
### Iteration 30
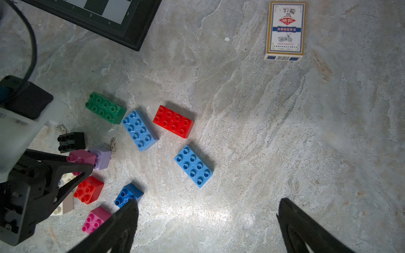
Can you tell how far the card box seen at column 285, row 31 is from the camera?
approx. 23.3 cm
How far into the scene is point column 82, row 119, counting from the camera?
approx. 27.5 cm
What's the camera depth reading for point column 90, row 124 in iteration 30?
approx. 27.4 cm
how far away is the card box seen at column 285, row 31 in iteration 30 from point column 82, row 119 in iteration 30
approx. 39.6 cm

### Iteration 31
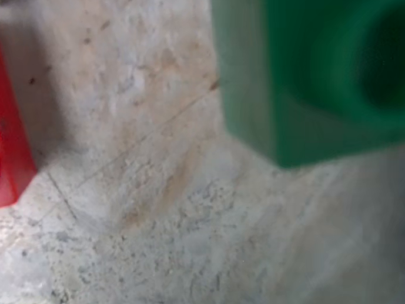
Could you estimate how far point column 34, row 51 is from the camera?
approx. 8.3 cm
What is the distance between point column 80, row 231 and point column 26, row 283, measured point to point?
approx. 2.0 cm
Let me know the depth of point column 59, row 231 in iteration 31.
approx. 9.2 cm
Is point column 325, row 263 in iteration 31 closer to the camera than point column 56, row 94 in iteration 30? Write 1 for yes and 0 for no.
1

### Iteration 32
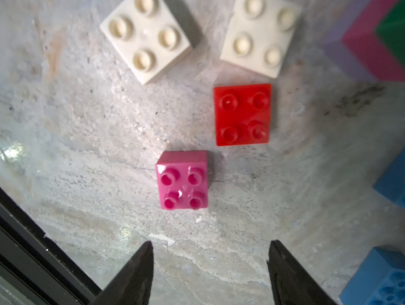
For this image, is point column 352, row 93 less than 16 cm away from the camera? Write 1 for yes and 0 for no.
1
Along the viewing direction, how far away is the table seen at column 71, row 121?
approx. 12.2 cm
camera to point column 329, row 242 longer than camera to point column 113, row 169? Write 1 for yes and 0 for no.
1
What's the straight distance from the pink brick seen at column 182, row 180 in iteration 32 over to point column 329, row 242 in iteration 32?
approx. 14.3 cm
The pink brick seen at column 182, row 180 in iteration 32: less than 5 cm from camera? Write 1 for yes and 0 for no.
0
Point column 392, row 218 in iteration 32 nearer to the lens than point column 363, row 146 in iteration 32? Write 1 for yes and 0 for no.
0
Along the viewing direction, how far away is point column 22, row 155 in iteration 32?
approx. 13.1 cm
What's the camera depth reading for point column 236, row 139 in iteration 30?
approx. 24.6 cm
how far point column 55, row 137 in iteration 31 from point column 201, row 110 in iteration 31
approx. 3.3 cm
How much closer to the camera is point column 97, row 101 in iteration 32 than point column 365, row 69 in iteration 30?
11.7 cm
